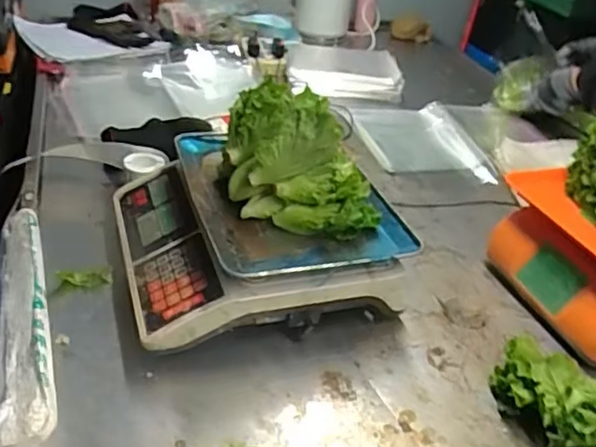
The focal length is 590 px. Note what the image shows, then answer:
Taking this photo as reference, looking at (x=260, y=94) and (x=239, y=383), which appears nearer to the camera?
(x=239, y=383)

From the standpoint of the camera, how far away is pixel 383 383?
2.118 ft

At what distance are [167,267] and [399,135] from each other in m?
0.644

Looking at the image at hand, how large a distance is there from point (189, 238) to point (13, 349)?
23.5 cm

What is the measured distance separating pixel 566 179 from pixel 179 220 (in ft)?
1.718

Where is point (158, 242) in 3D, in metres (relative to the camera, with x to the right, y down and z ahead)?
(-0.172, 0.023, 0.727)

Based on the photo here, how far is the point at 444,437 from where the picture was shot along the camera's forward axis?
59.5cm

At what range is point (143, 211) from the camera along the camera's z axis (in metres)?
0.792

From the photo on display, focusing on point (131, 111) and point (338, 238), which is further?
point (131, 111)

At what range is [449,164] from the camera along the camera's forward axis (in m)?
1.152

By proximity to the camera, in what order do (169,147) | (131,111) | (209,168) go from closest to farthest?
1. (209,168)
2. (169,147)
3. (131,111)

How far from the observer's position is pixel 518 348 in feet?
2.070

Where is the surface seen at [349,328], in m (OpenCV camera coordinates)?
(0.063, 0.127, 0.711)

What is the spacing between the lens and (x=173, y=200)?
0.795 m

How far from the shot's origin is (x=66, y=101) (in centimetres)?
114.9

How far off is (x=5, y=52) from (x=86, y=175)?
435mm

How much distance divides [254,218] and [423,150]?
0.568 metres

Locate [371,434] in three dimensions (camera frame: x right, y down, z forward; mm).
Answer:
(74, 213, 589)

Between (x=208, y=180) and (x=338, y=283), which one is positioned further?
(x=208, y=180)

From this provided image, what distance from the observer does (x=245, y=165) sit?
70.8cm

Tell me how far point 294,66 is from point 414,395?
872mm

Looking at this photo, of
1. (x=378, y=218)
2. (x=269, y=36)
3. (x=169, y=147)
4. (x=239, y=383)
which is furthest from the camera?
(x=269, y=36)

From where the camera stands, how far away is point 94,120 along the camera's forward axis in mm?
1172
